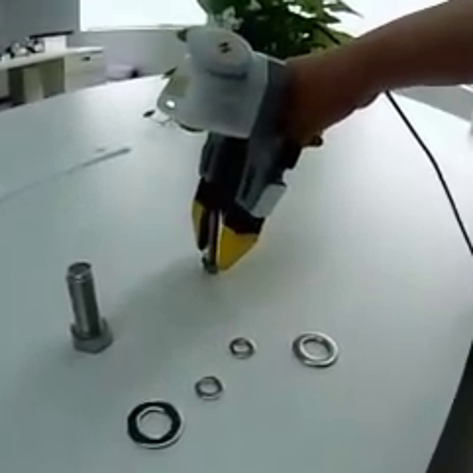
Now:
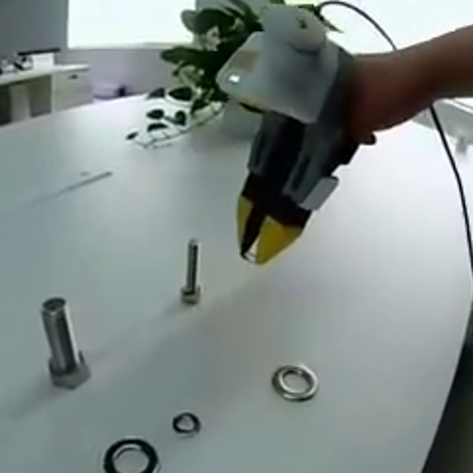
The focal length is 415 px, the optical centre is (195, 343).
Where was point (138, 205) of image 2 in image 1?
[156, 179]
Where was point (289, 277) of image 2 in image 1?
[308, 247]
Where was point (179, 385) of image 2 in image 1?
[202, 350]
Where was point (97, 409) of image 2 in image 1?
[120, 373]
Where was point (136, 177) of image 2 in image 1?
[154, 152]
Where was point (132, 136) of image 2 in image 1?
[149, 114]
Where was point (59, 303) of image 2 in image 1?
[85, 267]
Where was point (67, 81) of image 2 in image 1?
[80, 63]
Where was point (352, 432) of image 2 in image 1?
[372, 400]
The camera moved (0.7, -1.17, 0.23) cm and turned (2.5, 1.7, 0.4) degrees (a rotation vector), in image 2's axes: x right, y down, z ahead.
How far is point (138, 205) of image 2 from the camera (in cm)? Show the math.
Match in image 1: (156, 179)
Lens distortion: too large to triangulate
Estimated depth ~ 54.0 cm
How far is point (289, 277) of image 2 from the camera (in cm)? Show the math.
Match in image 1: (308, 247)
Lens distortion: small
Corrected for the turn = (308, 247) rotated by (-2.5, -1.7, -0.4) degrees = (293, 266)
Parallax in y = 266 - 277 = -11 px
Pixels from centre = 266 - 343 = -77 px
Depth = (focal length * move down - pixels from centre * move ahead) / parallax = (415 * (-1.17) - (-77) * 0.23) / (-11) = (-485.55 - (-17.71)) / (-11) = -467.84 / (-11) = 42.5 cm
